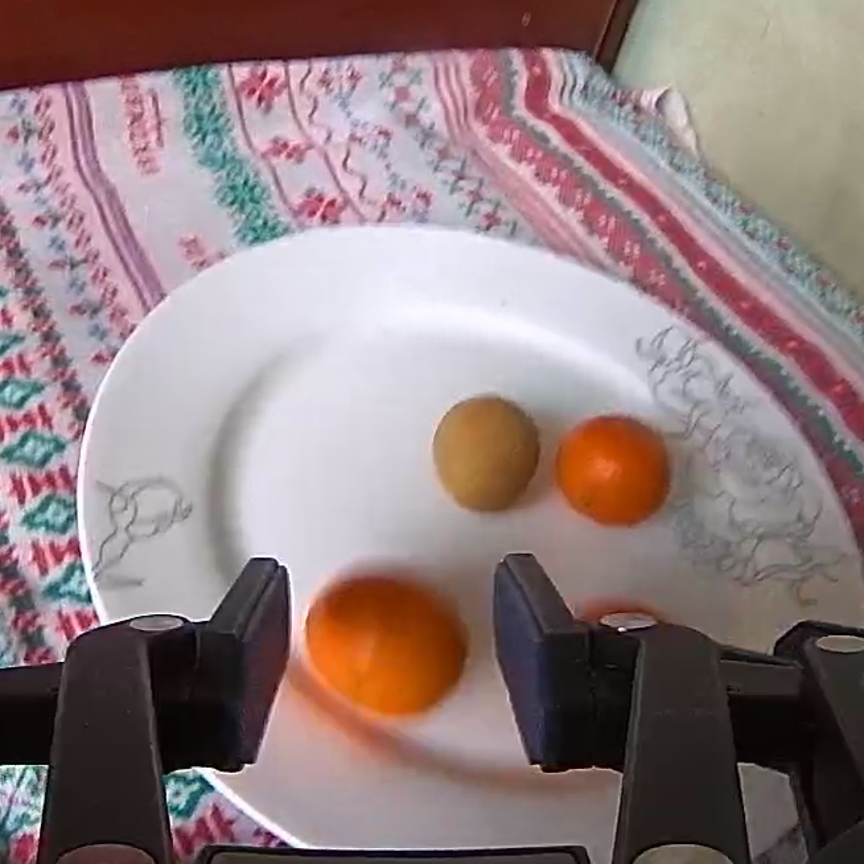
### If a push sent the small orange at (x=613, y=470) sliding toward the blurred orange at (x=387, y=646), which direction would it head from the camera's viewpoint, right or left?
left

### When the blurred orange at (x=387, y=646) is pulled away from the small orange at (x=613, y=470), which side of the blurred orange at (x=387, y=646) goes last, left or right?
right

